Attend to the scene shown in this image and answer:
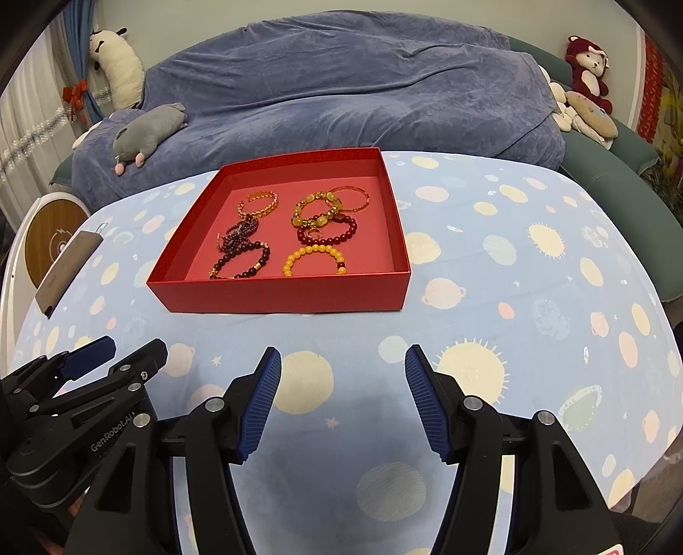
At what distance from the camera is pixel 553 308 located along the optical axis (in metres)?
0.214

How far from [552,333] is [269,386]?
25.7 cm

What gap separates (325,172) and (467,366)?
0.318 meters

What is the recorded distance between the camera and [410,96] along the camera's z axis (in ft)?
2.919

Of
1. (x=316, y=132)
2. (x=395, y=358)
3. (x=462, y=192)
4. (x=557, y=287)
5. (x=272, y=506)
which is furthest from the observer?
(x=316, y=132)

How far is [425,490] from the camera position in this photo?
0.449 feet

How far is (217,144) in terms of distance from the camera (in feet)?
2.526

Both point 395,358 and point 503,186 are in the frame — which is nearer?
point 395,358

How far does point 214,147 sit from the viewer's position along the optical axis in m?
0.769

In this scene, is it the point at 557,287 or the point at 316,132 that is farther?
the point at 316,132

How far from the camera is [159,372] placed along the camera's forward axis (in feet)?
0.657

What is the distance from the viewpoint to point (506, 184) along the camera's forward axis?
1.182 ft

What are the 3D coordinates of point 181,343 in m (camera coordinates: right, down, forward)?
(-0.158, 0.054, 0.220)

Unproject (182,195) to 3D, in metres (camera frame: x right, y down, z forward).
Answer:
(-0.299, -0.171, 0.408)

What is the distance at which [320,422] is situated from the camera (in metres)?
0.177

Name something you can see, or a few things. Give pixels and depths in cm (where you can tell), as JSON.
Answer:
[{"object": "brown pouch", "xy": [66, 269]}, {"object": "dark bead bracelet", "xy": [240, 264]}, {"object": "yellow bead bracelet", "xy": [314, 261]}, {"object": "shallow red box", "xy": [278, 295], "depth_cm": 21.1}, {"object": "gold chain bracelet", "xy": [259, 204]}]

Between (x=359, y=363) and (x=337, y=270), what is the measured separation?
0.097m

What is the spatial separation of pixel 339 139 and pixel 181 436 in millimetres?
883
